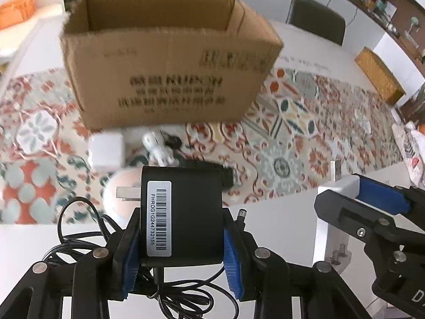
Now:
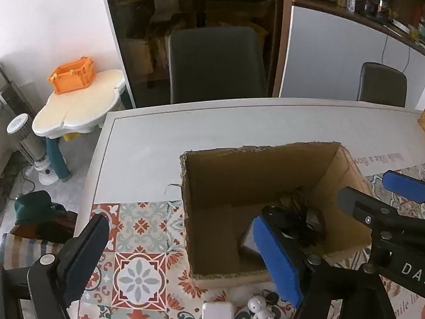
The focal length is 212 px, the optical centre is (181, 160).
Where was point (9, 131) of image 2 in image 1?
out of view
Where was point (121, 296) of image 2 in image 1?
[18, 149]
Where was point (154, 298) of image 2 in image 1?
[47, 145]
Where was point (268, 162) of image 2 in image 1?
[161, 3]
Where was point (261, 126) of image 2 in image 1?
hidden
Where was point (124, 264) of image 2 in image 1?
[26, 118]
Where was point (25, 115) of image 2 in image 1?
out of view
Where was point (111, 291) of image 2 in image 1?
[10, 147]
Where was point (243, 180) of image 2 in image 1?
[140, 23]
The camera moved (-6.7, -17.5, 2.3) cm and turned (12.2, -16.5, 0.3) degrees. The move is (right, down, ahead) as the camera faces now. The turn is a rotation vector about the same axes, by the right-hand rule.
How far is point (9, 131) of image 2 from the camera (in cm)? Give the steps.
In image 1: out of view, so can't triangulate
Depth by eye ~ 101.1 cm
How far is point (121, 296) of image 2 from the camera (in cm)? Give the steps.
In image 1: (18, 149)
Lens distortion: too large to triangulate
Depth by eye ~ 27.9 cm
